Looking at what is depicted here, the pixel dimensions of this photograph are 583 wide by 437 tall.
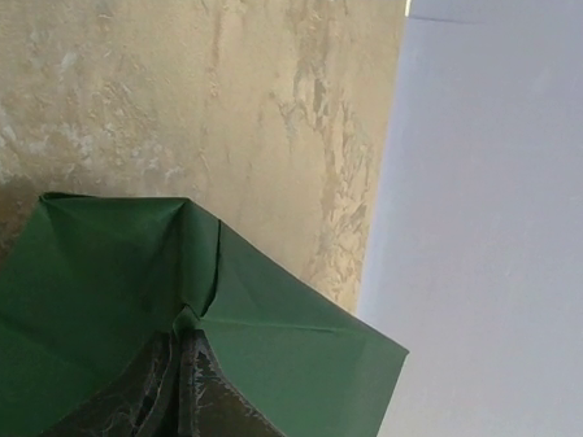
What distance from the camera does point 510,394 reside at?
459 mm

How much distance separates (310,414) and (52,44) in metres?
0.156

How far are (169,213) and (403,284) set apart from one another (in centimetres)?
34.0

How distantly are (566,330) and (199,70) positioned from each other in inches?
13.10

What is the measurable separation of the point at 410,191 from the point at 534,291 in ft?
0.376

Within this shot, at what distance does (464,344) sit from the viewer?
0.469 metres

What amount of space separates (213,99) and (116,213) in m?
0.095

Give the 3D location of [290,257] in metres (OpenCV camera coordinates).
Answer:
(-0.002, 0.025, 0.357)

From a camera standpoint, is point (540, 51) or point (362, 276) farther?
point (362, 276)

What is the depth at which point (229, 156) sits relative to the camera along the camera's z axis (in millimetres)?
272

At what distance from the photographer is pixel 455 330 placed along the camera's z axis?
0.470 m

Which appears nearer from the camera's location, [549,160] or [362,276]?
[549,160]

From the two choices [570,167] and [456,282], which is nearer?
[570,167]

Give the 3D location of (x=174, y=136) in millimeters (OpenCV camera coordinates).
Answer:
(-50, -35, 235)

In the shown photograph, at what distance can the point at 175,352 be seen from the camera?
0.121m

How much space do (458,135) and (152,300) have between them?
0.325m

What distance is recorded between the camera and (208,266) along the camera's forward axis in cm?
17.0

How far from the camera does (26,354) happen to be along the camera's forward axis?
0.529 feet

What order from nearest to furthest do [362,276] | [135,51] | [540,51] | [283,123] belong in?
[135,51] → [283,123] → [540,51] → [362,276]

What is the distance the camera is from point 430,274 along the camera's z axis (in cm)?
46.9

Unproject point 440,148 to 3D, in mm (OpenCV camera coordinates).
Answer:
(109, -52, 442)

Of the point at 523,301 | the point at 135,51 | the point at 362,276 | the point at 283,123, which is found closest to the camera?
the point at 135,51

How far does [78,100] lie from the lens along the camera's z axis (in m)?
0.188
